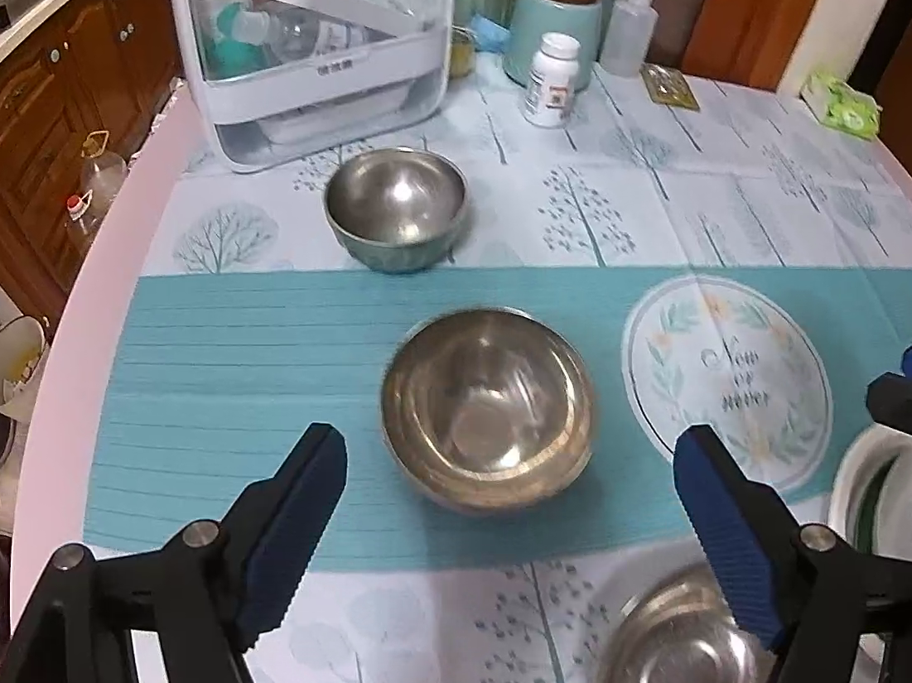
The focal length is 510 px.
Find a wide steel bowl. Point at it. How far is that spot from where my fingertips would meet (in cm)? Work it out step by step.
Where the fingertips would meet: at (503, 432), depth ≈ 13.1 cm
Wide steel bowl: at (487, 401), depth ≈ 31.2 cm
Forward = object depth − fingertip depth = 31.2 − 13.1 = 18.1 cm
Right of the fingertips ≈ -1.0 cm
Down from the fingertips ≈ 2.8 cm
Distance = √(forward² + right² + down²) = √(18.1² + (-1.0)² + 2.8²) = 18.3 cm
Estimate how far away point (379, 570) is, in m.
0.27
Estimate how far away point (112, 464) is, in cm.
26.7
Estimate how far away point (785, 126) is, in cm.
66.4
